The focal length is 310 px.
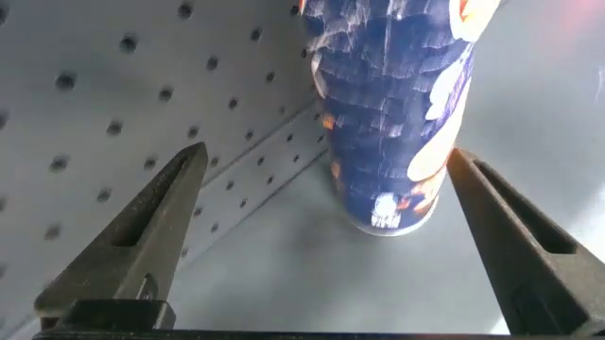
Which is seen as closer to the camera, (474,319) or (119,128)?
(119,128)

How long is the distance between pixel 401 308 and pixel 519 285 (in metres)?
0.097

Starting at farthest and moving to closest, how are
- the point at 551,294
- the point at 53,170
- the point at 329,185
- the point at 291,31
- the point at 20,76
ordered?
1. the point at 329,185
2. the point at 291,31
3. the point at 53,170
4. the point at 20,76
5. the point at 551,294

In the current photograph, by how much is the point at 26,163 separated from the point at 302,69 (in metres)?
0.132

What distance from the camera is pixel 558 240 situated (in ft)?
0.270

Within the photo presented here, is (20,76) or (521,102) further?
(521,102)

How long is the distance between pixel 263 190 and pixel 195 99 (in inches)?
3.49

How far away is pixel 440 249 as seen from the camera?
18.9cm

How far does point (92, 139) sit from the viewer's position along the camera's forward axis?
0.123 meters

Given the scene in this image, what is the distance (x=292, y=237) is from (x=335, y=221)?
3.0 centimetres

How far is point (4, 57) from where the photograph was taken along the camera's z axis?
0.092 meters

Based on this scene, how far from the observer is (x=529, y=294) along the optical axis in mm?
79

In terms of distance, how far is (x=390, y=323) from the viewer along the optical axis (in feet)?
0.543

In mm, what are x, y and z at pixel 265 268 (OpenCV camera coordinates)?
(-23, 59, 192)

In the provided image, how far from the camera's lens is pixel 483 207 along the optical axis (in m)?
0.101

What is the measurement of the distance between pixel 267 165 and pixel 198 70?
84mm

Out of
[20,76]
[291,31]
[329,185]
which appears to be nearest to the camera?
[20,76]

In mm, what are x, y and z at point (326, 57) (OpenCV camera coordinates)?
(8, -39, 104)

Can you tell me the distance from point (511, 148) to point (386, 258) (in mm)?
133

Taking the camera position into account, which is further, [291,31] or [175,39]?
[291,31]

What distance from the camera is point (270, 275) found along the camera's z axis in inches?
7.45

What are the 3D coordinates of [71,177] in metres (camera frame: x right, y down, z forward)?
(-0.096, 0.001, 0.126)

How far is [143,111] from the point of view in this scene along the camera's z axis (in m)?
0.130
